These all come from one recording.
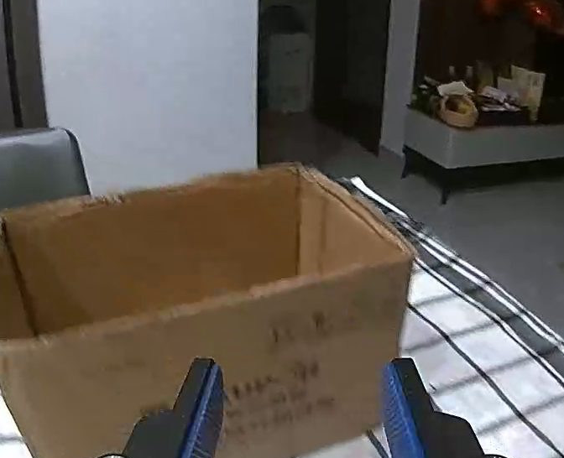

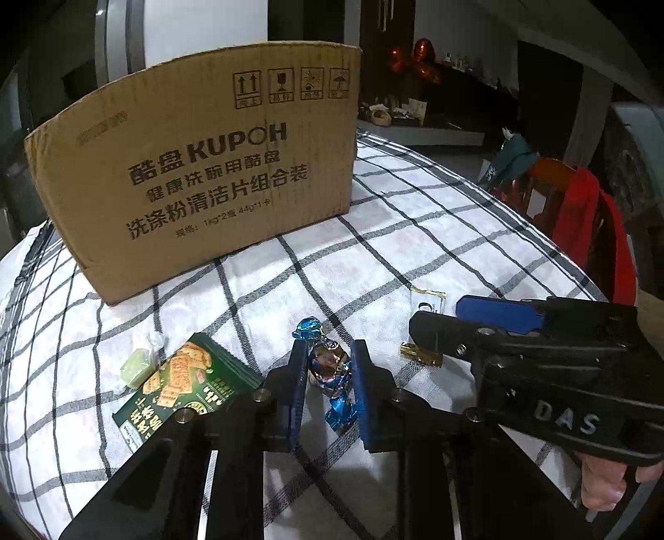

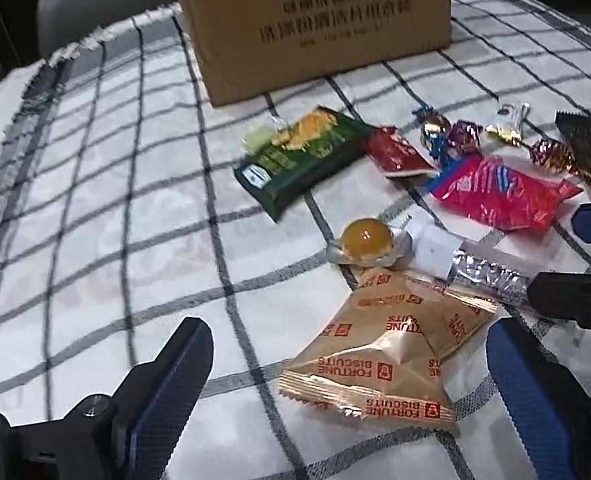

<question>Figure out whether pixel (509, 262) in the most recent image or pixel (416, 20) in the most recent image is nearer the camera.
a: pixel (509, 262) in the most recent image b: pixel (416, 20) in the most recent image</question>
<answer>a: pixel (509, 262) in the most recent image</answer>
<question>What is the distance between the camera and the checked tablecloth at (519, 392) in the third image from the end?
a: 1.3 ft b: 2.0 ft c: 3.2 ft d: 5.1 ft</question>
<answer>a: 1.3 ft</answer>
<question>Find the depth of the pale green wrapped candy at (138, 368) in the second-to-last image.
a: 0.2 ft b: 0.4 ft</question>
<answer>b: 0.4 ft</answer>
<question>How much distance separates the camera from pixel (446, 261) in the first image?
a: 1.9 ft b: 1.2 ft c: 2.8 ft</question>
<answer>a: 1.9 ft</answer>
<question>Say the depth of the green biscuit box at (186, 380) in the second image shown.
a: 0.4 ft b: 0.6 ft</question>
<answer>a: 0.4 ft</answer>
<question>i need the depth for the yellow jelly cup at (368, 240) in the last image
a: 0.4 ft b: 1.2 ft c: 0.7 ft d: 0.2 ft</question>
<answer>c: 0.7 ft</answer>
